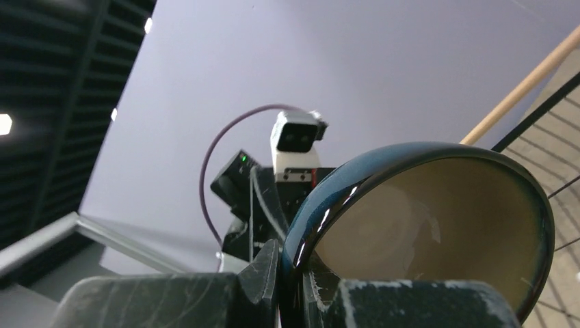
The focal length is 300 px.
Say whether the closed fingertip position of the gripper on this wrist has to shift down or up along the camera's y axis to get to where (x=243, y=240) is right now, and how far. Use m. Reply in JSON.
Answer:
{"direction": "down", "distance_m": 0.064}

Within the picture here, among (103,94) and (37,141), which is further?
(103,94)

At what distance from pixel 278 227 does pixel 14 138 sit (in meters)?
2.597

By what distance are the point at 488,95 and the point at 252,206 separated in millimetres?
697

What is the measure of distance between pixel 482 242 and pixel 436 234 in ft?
0.074

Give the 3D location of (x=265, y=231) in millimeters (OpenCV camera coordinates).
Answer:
(-30, 62, 292)

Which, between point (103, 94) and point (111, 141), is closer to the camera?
point (111, 141)

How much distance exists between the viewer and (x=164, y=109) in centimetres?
78.4

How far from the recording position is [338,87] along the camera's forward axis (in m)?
0.737

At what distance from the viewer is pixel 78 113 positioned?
90.05 inches

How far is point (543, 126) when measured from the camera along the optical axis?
0.634 metres

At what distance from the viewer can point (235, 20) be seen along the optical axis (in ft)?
2.315

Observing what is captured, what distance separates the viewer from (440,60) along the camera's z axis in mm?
701

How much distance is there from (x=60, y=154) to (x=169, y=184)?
7.097ft

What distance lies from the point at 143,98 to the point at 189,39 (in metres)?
0.200

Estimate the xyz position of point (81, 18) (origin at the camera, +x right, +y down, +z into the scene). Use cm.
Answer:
(-139.9, -98.3, 192.1)

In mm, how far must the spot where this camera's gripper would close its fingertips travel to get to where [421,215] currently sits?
75

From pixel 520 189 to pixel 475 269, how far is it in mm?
49

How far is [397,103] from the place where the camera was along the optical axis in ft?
2.423

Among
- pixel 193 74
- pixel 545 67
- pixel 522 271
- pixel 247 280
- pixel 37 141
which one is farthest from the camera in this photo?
pixel 37 141

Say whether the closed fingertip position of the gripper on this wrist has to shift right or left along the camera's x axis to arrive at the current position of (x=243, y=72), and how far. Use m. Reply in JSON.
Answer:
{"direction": "left", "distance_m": 0.128}

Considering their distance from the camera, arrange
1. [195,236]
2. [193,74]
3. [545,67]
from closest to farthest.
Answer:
[545,67]
[193,74]
[195,236]

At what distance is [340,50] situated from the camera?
71.1 cm

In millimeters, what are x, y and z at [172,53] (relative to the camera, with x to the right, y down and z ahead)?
(-309, -287, 739)

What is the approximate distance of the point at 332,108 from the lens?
753 millimetres

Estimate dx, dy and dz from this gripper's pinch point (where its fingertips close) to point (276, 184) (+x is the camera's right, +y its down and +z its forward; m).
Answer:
(-0.017, -0.019, 0.159)

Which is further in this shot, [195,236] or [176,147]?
[195,236]
